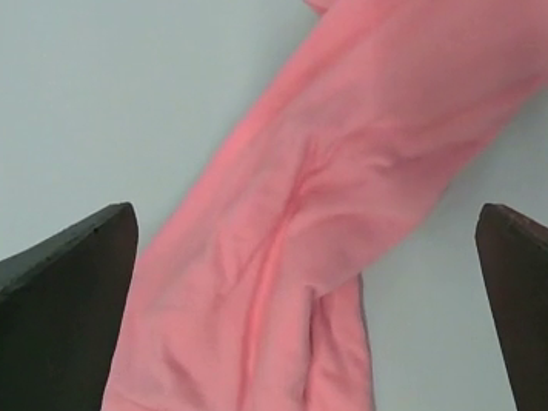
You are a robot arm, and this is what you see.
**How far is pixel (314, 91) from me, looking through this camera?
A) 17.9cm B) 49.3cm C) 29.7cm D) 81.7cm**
C)

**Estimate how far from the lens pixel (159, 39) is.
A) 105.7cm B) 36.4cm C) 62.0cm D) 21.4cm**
B)

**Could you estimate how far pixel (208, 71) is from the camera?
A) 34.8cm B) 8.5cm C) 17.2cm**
A)

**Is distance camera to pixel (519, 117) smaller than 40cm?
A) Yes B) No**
A)

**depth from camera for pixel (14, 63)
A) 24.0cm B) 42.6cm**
B)

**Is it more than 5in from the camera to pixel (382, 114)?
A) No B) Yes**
B)

